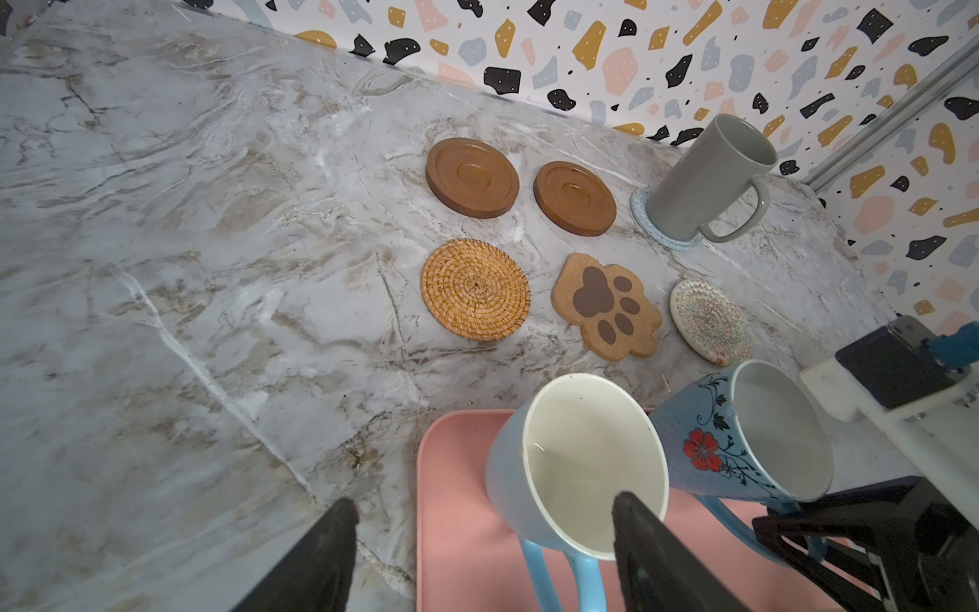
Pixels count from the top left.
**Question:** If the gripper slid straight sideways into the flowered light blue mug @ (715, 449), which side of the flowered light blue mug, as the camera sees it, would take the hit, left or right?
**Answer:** Left

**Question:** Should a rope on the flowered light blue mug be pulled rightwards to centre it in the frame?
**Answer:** No

